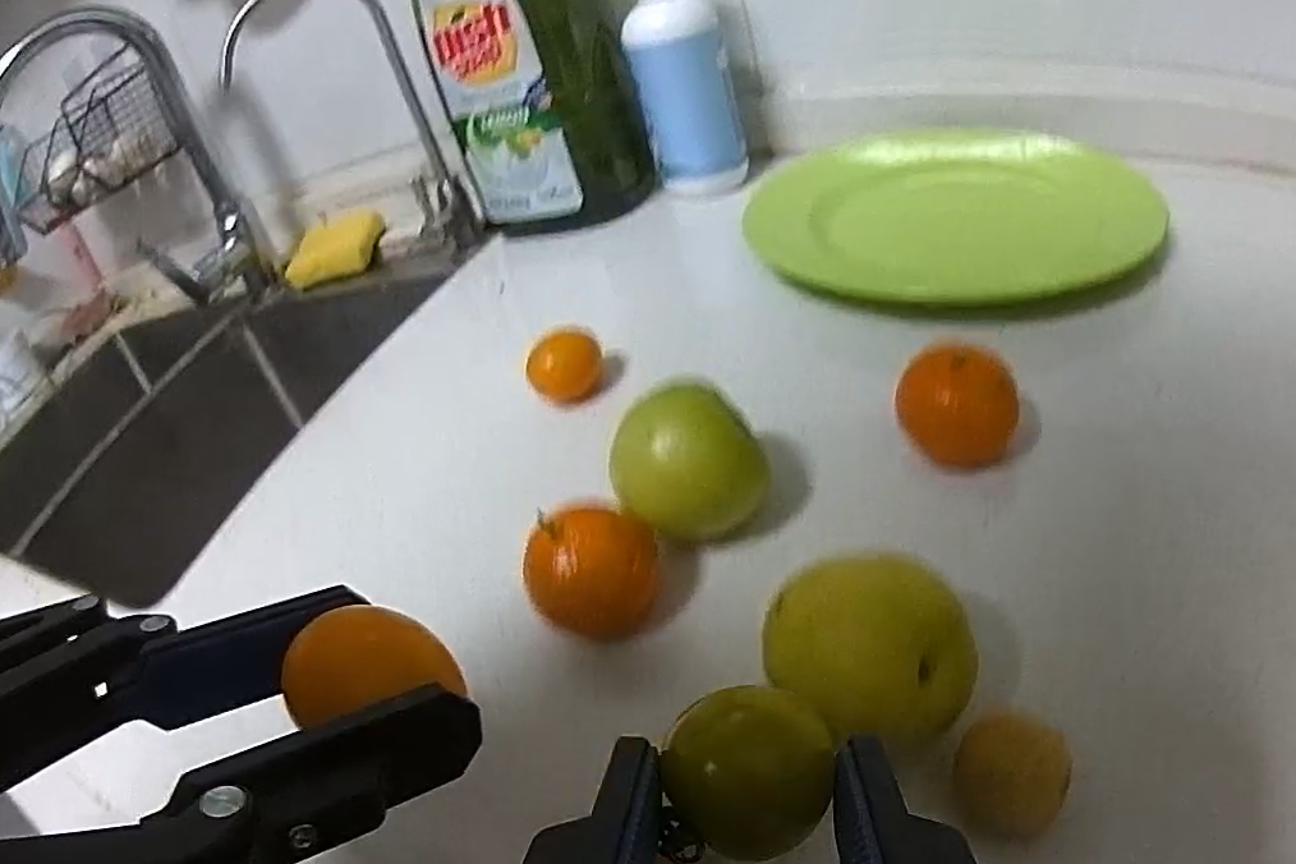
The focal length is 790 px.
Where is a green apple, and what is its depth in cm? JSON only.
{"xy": [686, 460], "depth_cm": 23.1}
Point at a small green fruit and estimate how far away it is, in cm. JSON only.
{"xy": [748, 770], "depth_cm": 11.4}
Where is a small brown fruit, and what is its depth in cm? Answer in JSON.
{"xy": [1010, 770], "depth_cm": 16.1}
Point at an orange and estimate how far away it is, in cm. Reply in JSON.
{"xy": [364, 658], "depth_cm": 12.6}
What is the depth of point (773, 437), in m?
0.29
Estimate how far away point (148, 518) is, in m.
0.57
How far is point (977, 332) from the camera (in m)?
0.32
